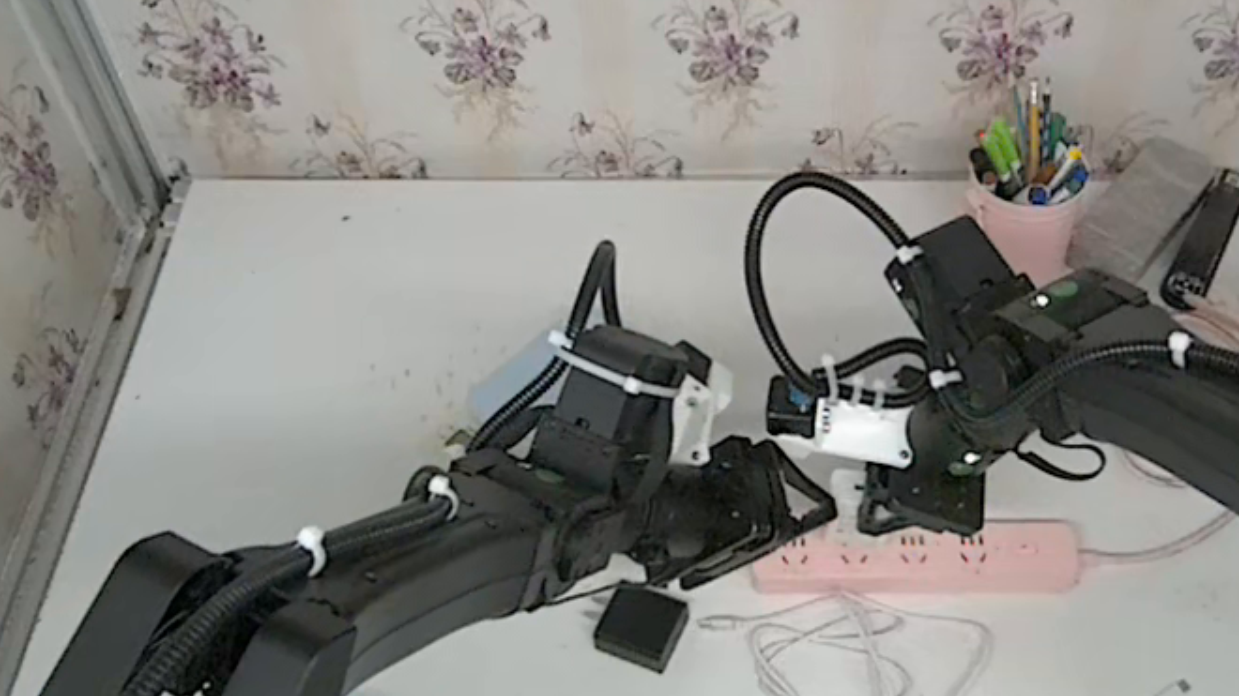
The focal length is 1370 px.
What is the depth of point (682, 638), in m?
0.937
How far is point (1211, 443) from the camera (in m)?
0.599
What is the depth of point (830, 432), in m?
0.838
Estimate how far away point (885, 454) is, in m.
0.834
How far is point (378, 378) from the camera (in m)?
1.080
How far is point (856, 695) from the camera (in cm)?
91.0
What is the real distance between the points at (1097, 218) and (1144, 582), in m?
0.331
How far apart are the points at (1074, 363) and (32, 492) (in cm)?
82.5
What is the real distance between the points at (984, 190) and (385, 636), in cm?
64.2
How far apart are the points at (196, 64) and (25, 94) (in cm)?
13.5
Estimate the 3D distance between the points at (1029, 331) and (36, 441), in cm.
81.8
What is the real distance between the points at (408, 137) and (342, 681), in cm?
78.7
